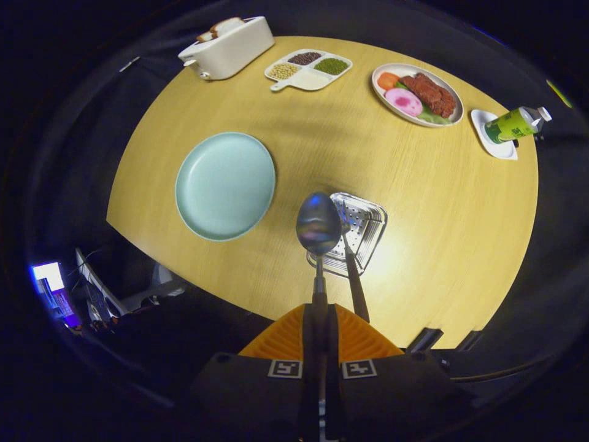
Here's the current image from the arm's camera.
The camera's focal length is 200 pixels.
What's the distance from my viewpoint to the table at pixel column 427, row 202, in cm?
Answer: 27.8cm
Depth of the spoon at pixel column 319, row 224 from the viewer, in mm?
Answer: 158mm
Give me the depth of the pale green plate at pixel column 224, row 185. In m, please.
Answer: 0.342m
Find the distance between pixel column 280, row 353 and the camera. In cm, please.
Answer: 7.7cm
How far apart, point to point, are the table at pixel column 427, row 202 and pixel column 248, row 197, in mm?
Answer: 301mm
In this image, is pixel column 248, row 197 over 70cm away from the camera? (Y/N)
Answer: N
